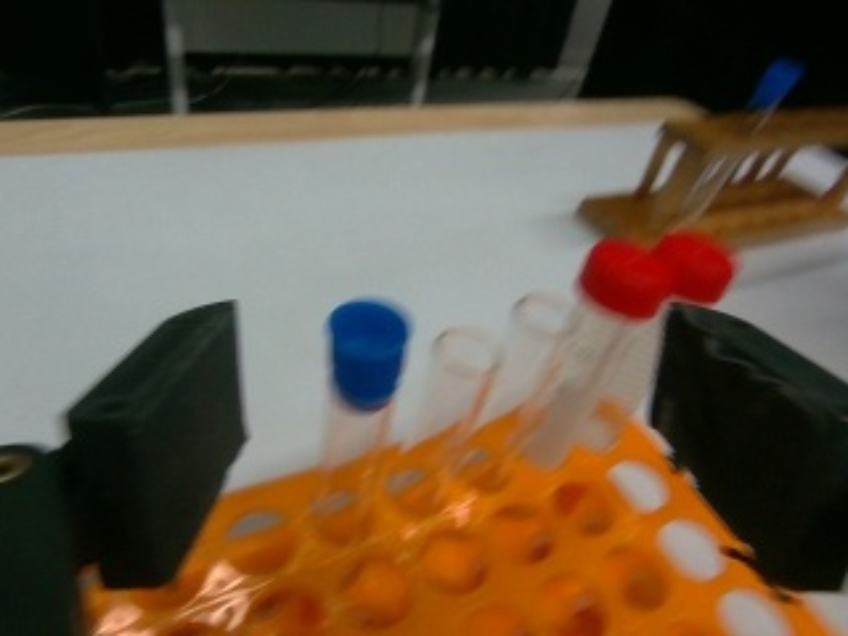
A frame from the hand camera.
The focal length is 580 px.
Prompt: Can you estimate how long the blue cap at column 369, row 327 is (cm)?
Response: Best guess, 2.2 centimeters.

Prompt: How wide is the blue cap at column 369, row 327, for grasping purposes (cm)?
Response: The blue cap at column 369, row 327: about 1.3 centimeters.

